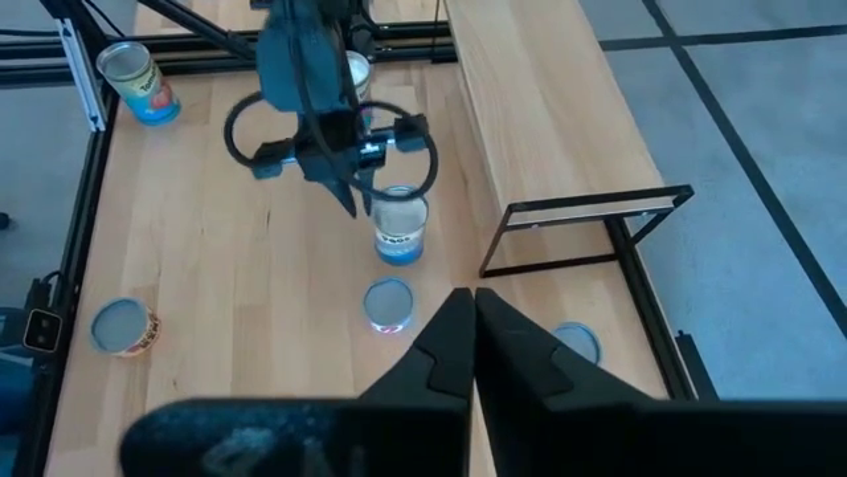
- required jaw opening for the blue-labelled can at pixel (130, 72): 65 mm
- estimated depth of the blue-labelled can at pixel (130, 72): 581 mm
